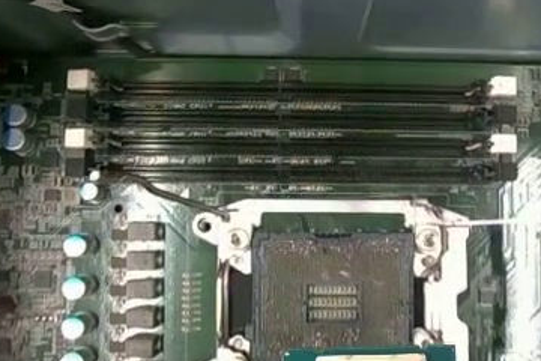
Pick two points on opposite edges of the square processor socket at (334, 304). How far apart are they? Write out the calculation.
Physical span ≈ 5.9 cm
Edge pixels: (253, 304), (414, 304)
Apparent span = 414 - 253 = 161 px
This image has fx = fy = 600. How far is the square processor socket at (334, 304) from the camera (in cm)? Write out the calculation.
Distance from the camera = focal length × physical span / apparent span = 600 × 5.9 / 161 = 22.0 cm
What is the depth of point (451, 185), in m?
0.226
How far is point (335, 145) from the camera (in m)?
0.223
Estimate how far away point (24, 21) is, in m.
0.192
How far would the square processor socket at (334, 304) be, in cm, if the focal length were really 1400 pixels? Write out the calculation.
Distance from the camera = focal length × physical span / apparent span = 1400 × 5.9 / 161 = 51.3 cm
